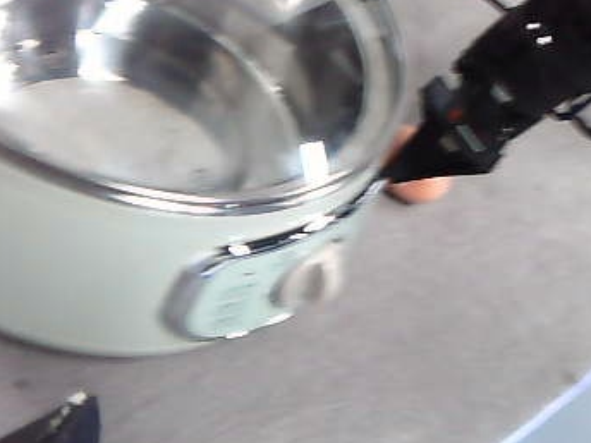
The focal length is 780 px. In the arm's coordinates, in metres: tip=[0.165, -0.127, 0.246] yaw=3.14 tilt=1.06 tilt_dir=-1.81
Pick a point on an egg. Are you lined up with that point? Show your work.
Egg: pixel (420, 184)
Spot straight below the gripper: below the picture
Offset right in the picture: about 0.134 m
Offset up in the picture: about 0.294 m
Picture right, in the arm's axes = (cos(yaw), sin(yaw)) = (cos(3.14), sin(3.14)) = (-1.000, 0.002)
Picture up, in the arm's axes = (-sin(yaw), cos(yaw)) = (-0.002, -1.000)
Move = offset right * picture right + offset up * picture up = 0.134 * (-1.000, 0.002) + 0.294 * (-0.002, -1.000) = (-0.135, -0.294) m
New position = tip + move = (0.165, -0.127) + (-0.135, -0.294) = (0.030, -0.421) m
Length of the move = sqrt((-0.135)^2 + (-0.294)^2) = 0.324 m
Lined up (within 0.02 m)? 0.324 >= 0.02, so no
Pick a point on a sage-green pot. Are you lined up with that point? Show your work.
Sage-green pot: pixel (62, 279)
Spot straight below the gripper: below the picture
Offset right in the picture: about -0.061 m
Offset up in the picture: about 0.124 m
Picture right, in the arm's axes = (cos(yaw), sin(yaw)) = (cos(3.14), sin(3.14)) = (-1.000, 0.002)
Picture up, in the arm's axes = (-sin(yaw), cos(yaw)) = (-0.002, -1.000)
Move = offset right * picture right + offset up * picture up = -0.061 * (-1.000, 0.002) + 0.124 * (-0.002, -1.000) = (0.061, -0.124) m
New position = tip + move = (0.165, -0.127) + (0.061, -0.124) = (0.226, -0.251) m
Length of the move = sqrt(0.061^2 + (-0.124)^2) = 0.138 m
Lined up (within 0.02 m)? 0.138 >= 0.02, so no
